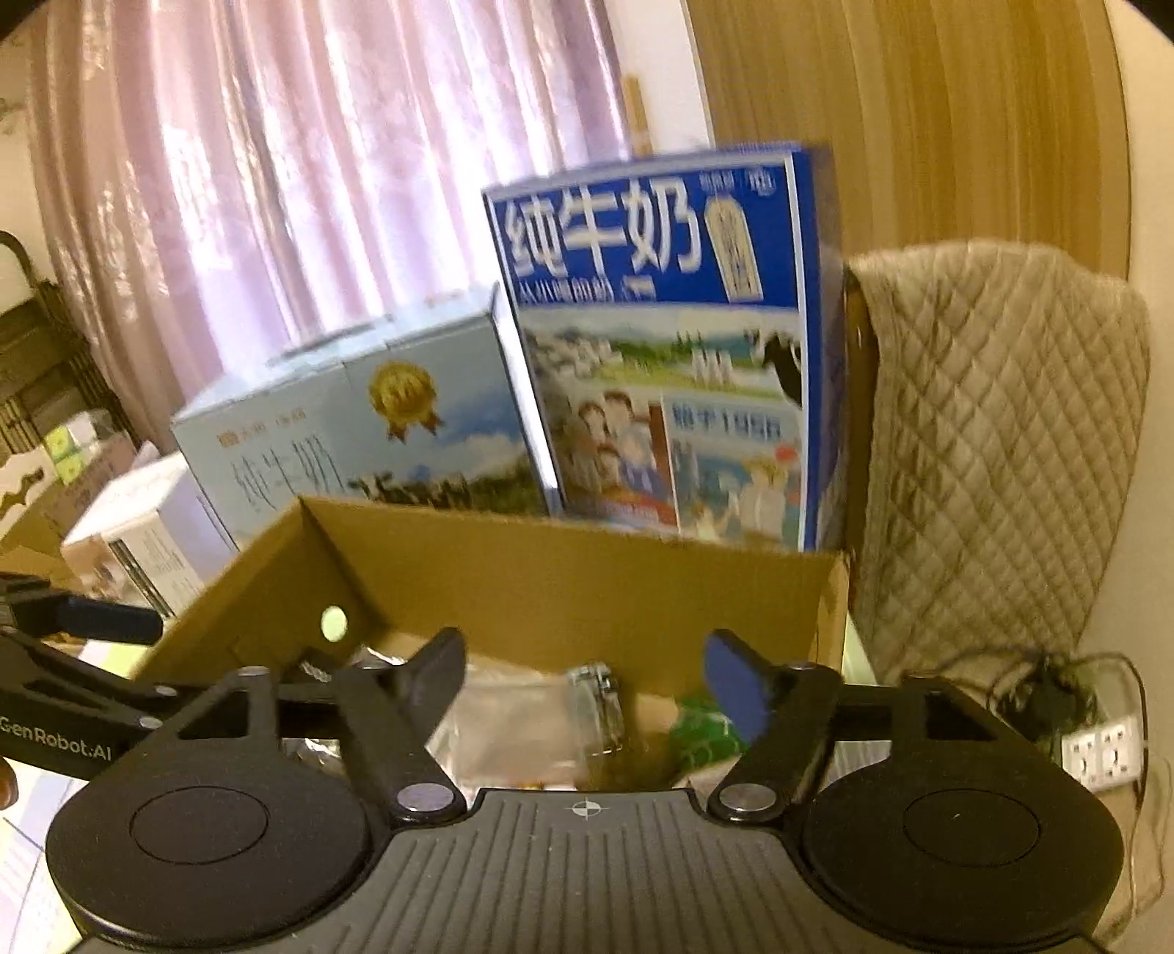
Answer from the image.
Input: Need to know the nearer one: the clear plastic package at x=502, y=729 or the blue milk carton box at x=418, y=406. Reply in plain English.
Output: The clear plastic package is in front.
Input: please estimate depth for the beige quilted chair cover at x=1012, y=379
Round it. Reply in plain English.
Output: That's 15 inches.
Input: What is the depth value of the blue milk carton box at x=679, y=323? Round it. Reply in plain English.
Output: 13 inches or so.
